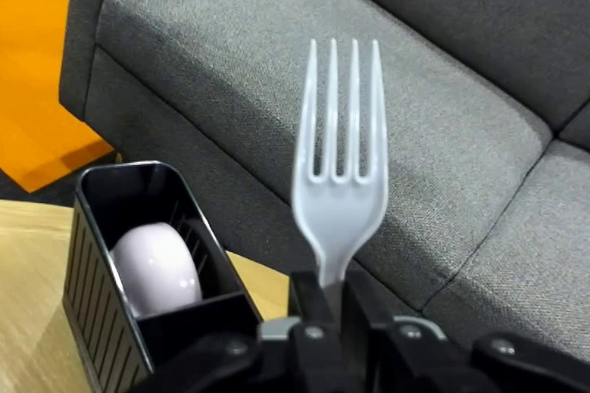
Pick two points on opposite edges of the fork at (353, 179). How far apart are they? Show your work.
Actual size ≈ 3.1 cm
Endpoints: (293, 179), (388, 179)
Size in pixels = 388 - 293 = 95 px
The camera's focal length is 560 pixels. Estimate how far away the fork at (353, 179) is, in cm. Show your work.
Distance from the camera = focal length * actual size / size in pixels = 560 * 3.1 / 95 = 18.3 cm
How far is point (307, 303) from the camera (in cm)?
14.6
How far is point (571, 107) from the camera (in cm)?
107.3
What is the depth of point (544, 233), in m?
0.811
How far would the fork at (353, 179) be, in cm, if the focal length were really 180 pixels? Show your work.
Distance from the camera = focal length * actual size / size in pixels = 180 * 3.1 / 95 = 5.9 cm
